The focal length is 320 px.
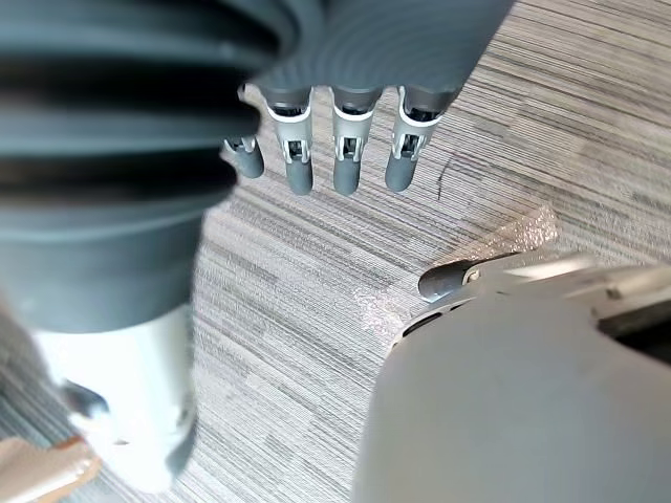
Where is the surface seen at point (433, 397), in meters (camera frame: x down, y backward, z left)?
(0.056, -0.134, -0.045)

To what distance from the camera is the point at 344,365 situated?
59.9cm

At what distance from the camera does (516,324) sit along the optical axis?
15.2 cm

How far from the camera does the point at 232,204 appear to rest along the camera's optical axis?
0.701 m

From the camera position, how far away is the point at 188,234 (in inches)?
3.03

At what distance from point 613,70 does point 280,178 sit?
2.026ft

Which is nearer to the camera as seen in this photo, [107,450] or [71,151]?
[71,151]

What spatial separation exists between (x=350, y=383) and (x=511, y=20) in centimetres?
73.3

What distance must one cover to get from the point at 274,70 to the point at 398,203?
21.95 inches

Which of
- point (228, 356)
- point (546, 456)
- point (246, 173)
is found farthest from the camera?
point (228, 356)

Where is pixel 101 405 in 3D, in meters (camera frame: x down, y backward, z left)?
(0.040, -0.089, 0.064)

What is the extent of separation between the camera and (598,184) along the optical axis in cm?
50.9

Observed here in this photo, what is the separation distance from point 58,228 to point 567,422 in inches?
5.57

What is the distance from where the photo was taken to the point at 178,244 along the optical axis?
3.01 inches

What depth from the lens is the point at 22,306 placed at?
0.070 m

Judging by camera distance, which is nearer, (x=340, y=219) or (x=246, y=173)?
(x=246, y=173)

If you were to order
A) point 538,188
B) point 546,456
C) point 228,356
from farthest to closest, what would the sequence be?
point 228,356 → point 538,188 → point 546,456

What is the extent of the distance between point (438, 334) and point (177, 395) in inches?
5.06

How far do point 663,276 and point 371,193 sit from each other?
0.476 m

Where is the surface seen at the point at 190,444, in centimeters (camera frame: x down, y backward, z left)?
(7.1, -12.4, 5.3)

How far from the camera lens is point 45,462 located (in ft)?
1.859

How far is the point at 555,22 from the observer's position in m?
0.554
